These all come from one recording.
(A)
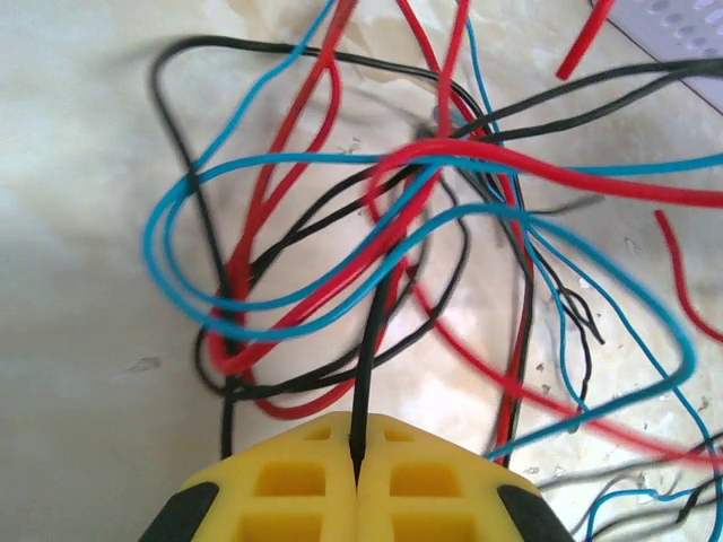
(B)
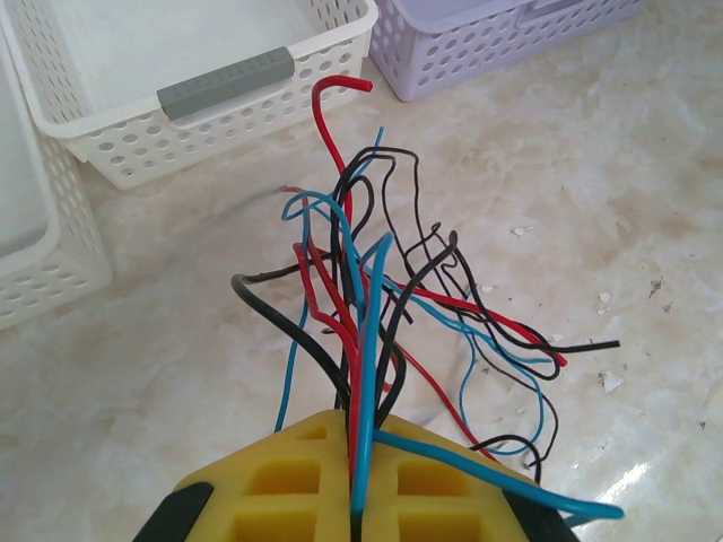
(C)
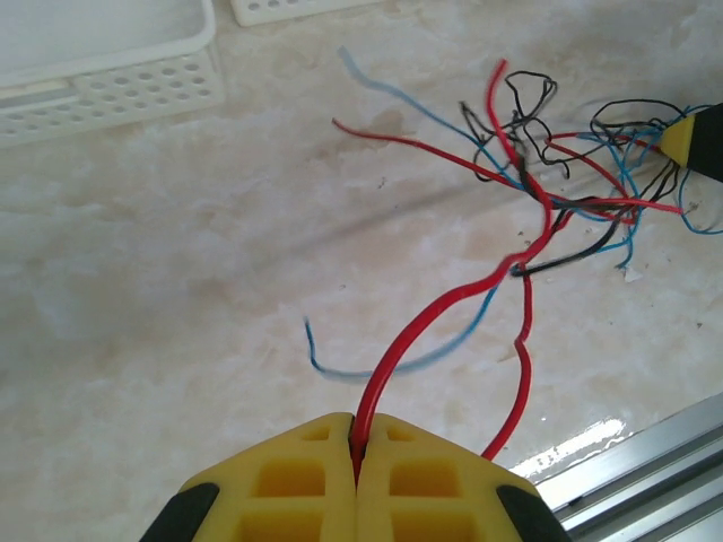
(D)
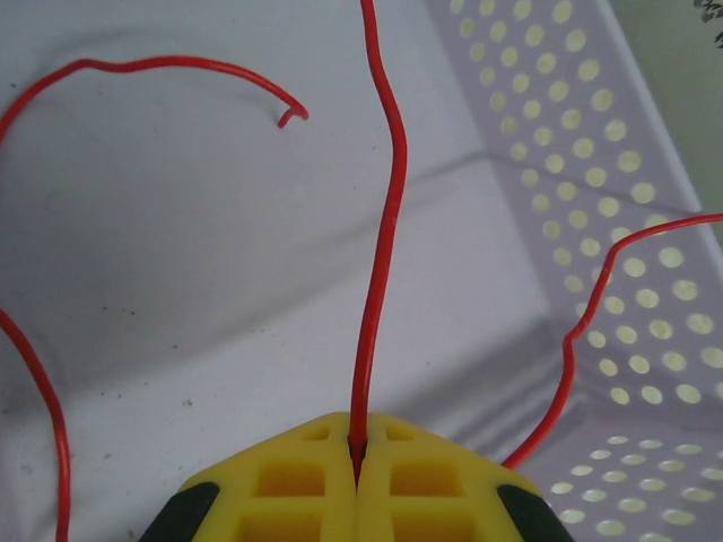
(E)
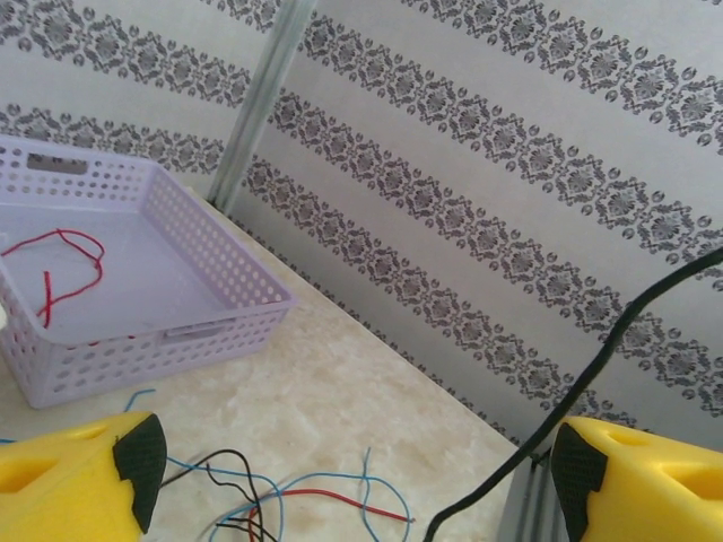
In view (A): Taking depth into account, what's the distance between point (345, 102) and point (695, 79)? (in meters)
0.285
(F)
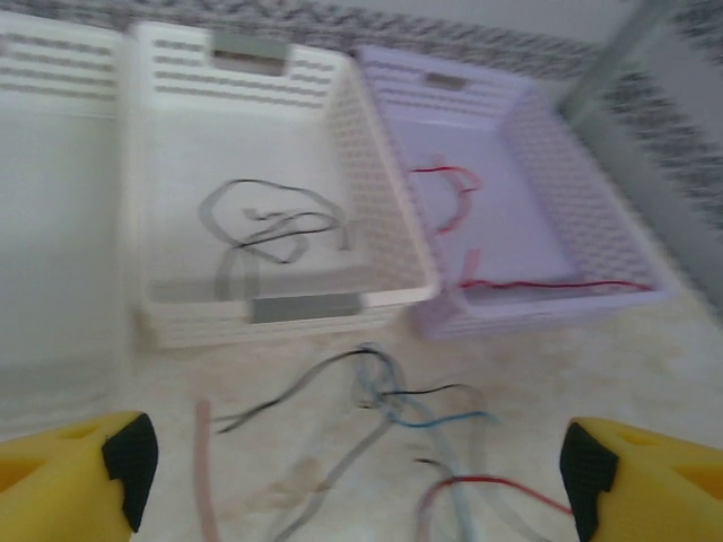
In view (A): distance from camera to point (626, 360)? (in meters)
0.205
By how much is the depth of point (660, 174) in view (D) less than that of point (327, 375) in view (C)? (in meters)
0.121
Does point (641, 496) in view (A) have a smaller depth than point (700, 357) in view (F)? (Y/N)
Y
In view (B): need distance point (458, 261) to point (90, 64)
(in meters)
0.326
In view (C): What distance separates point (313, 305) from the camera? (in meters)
0.312
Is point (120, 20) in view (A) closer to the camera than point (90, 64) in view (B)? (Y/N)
Y
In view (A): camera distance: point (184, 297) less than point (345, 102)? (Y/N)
Y
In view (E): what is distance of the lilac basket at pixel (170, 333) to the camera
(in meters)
0.368
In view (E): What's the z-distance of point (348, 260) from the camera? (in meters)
0.782
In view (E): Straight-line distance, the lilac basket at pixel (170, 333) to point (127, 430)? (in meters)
0.308
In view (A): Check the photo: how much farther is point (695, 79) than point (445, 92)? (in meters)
0.133
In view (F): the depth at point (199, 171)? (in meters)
0.423
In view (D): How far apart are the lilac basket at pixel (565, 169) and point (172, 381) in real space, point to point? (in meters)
0.195
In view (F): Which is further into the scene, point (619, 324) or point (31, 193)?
point (619, 324)
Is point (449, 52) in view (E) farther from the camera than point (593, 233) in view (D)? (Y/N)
Y
